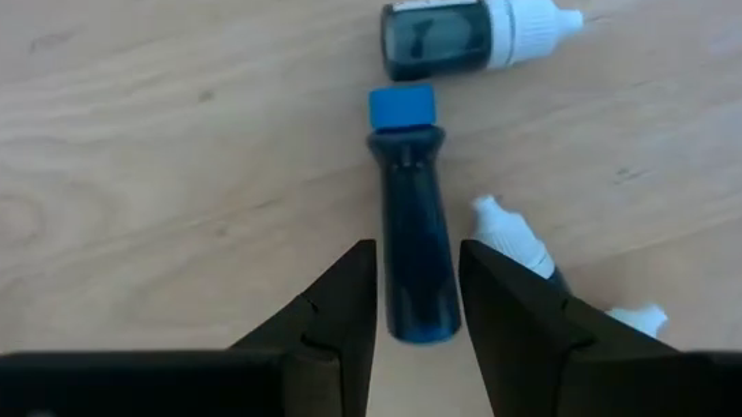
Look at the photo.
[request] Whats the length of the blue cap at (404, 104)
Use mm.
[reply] 15 millimeters
